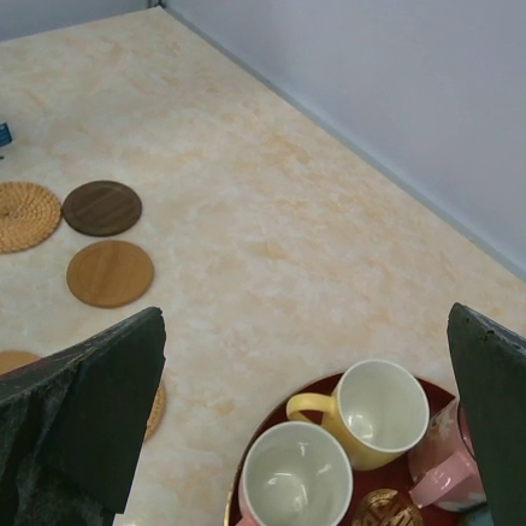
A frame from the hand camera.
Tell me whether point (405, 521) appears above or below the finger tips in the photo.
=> below
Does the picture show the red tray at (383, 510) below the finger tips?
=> yes
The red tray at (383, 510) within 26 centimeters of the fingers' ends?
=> no
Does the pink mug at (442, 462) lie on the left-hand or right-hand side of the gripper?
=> right
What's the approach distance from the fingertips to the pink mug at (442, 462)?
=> 4.0 centimeters
